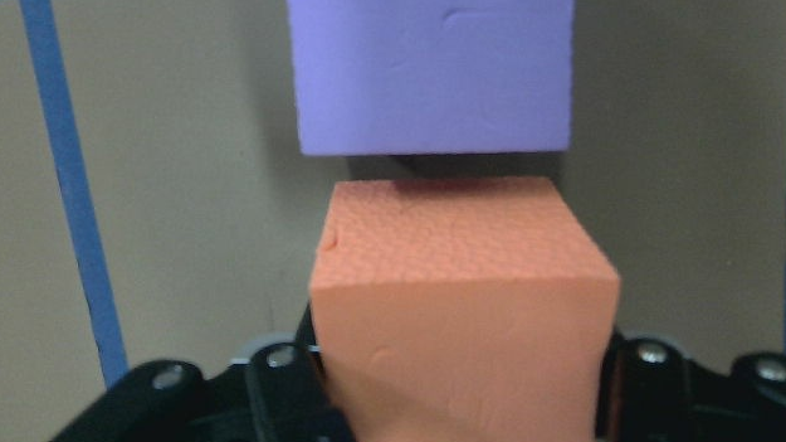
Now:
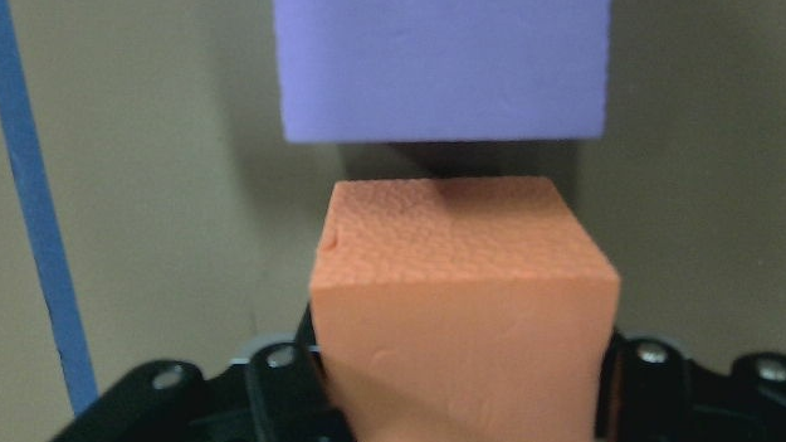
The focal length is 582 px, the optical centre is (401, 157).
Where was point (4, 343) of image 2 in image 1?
[48, 337]
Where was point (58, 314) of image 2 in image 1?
[97, 310]
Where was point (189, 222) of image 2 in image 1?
[215, 226]
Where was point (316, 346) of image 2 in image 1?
on the gripper
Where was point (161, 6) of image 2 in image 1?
[192, 36]
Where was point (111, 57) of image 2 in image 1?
[147, 80]
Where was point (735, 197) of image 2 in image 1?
[701, 199]
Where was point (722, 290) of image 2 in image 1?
[693, 283]
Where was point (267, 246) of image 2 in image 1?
[285, 247]
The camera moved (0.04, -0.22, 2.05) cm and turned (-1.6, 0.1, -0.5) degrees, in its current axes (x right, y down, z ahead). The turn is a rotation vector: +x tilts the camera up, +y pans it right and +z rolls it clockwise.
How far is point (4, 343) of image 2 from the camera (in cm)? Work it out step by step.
In image 1: (48, 337)
Lens distortion: small
Without the rotation = (48, 337) rotated by (1.6, -0.1, 0.5) degrees = (48, 316)
Parallax in x = 48 - 4 = 44 px
Pixels from centre = 48 - 401 = -353 px
Depth = (focal length * move right - pixels from centre * move ahead) / parallax = (582 * 0.04 - (-353) * 2.05) / 44 = (23.28 - (-723.65)) / 44 = 746.93 / 44 = 17.0 cm
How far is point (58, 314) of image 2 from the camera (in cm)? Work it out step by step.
In image 1: (97, 310)
Lens distortion: small
Without the rotation = (97, 310) rotated by (1.6, -0.1, 0.5) degrees = (97, 290)
Parallax in x = 97 - 58 = 39 px
Pixels from centre = 97 - 401 = -304 px
Depth = (focal length * move right - pixels from centre * move ahead) / parallax = (582 * 0.04 - (-304) * 2.05) / 39 = (23.28 - (-623.2)) / 39 = 646.48 / 39 = 16.6 cm
